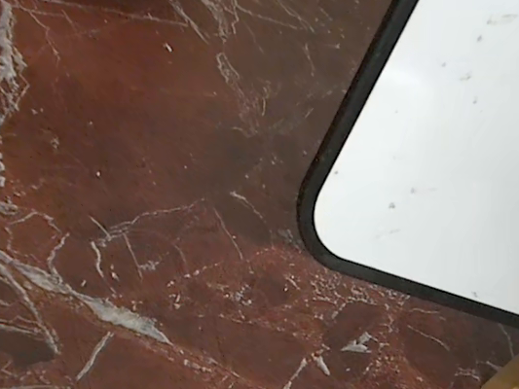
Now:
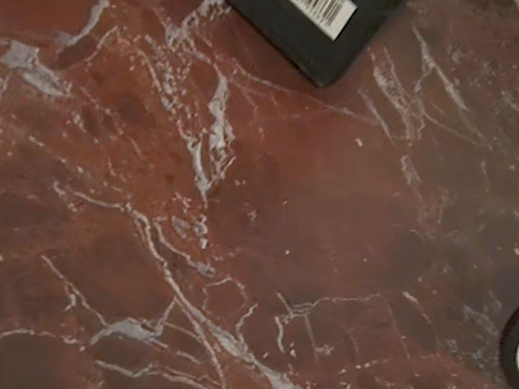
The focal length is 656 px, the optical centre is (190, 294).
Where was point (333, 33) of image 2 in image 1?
out of view
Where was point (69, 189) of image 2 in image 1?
out of view
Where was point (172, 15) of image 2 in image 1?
out of view
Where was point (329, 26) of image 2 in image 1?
out of view
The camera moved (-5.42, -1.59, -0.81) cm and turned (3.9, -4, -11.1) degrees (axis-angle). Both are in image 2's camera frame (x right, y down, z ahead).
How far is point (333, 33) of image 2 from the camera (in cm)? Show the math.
In image 1: out of view, so can't triangulate
Depth ~ 30.3 cm
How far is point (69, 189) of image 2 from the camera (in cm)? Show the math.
In image 1: out of view, so can't triangulate
Depth ~ 26.1 cm
